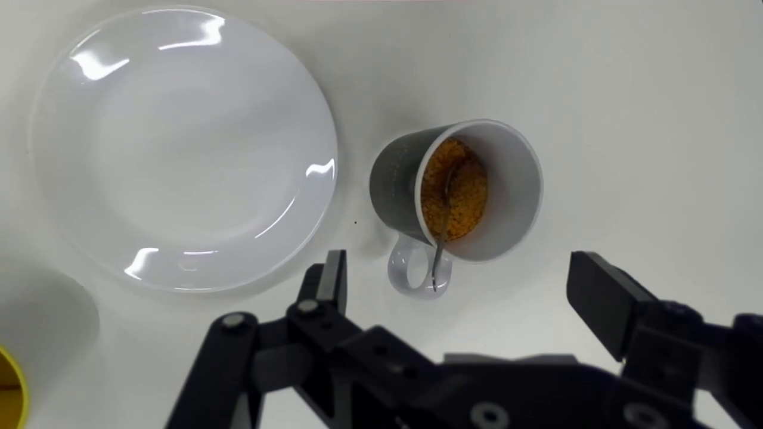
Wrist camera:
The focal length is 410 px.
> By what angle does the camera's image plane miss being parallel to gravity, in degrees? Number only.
71
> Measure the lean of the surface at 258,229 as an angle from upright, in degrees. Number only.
81
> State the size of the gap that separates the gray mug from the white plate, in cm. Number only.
2.8
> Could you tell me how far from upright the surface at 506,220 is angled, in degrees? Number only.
4
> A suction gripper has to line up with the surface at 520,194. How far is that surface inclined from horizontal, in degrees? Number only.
88
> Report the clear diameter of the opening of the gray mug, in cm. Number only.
8.4
